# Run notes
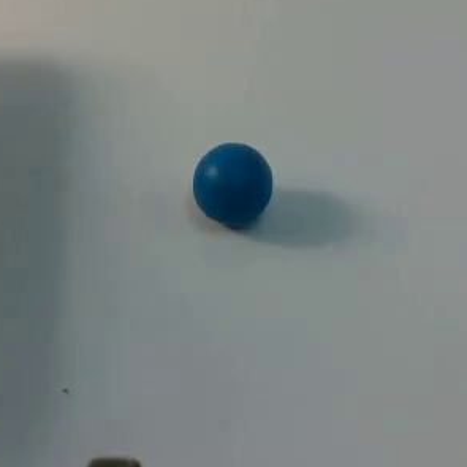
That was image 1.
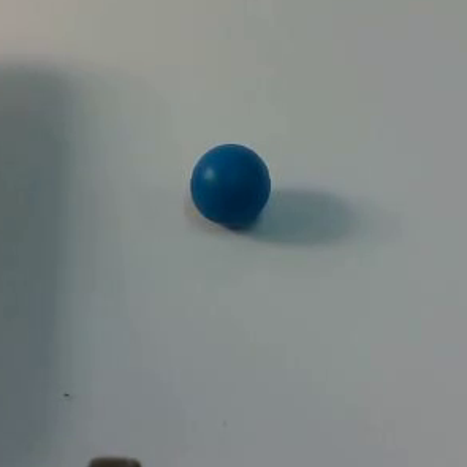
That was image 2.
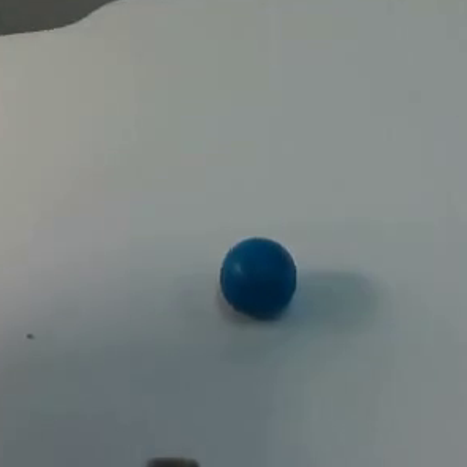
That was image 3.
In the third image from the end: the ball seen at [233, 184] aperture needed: 0.042 m
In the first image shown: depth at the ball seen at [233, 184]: 0.493 m
